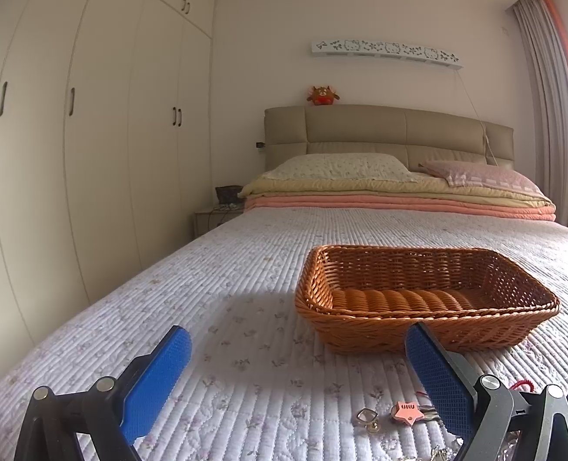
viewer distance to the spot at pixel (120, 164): 112.0 cm
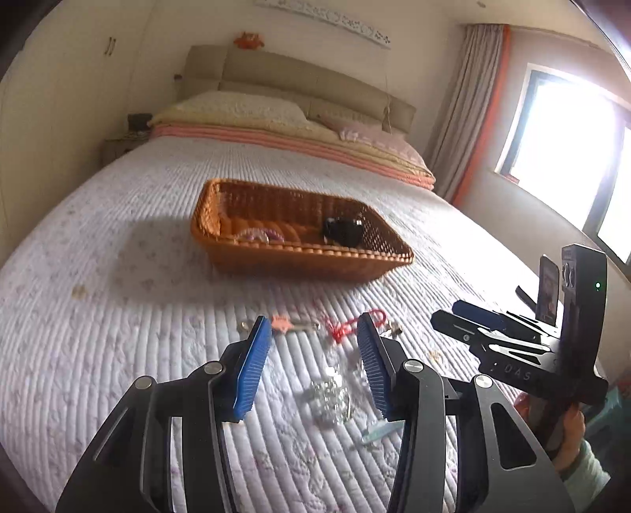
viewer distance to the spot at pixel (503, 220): 147.3 cm
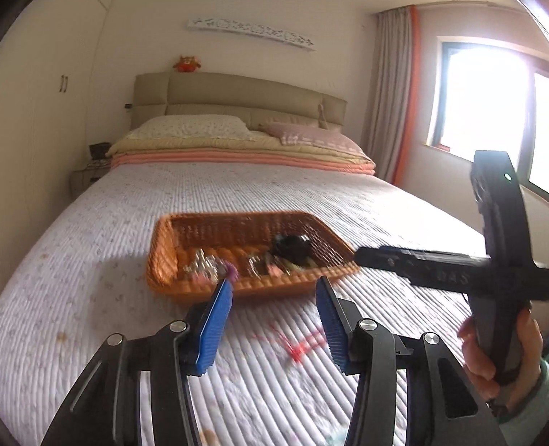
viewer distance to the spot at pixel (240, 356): 20.5 cm
